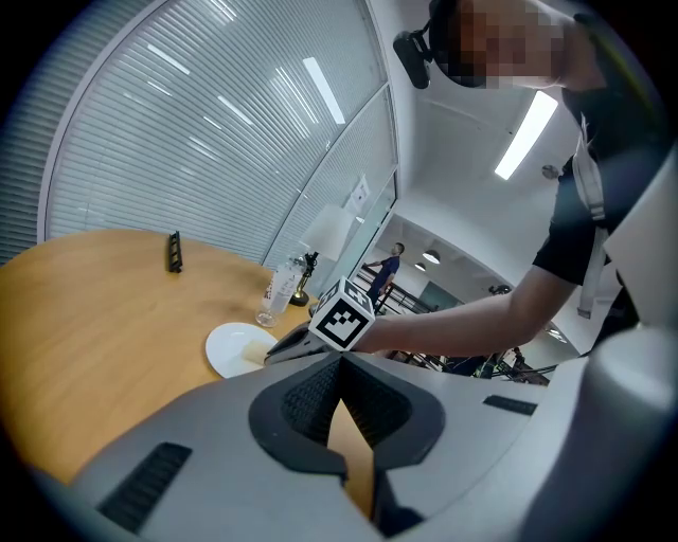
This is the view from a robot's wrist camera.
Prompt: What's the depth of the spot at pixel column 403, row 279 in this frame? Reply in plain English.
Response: The spot at pixel column 403, row 279 appears at a camera distance of 4.2 m.

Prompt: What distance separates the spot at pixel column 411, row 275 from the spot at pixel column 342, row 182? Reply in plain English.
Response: A string stretched from the spot at pixel column 411, row 275 to the spot at pixel column 342, row 182 would measure 3.6 m.

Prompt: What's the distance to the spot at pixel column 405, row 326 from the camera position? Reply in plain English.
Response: The spot at pixel column 405, row 326 has a depth from the camera of 0.2 m.

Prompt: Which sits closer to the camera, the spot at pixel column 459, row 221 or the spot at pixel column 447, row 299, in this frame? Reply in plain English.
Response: Measured from the camera, the closer of the spot at pixel column 459, row 221 and the spot at pixel column 447, row 299 is the spot at pixel column 459, row 221.

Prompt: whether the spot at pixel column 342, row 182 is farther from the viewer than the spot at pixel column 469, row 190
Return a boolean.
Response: False

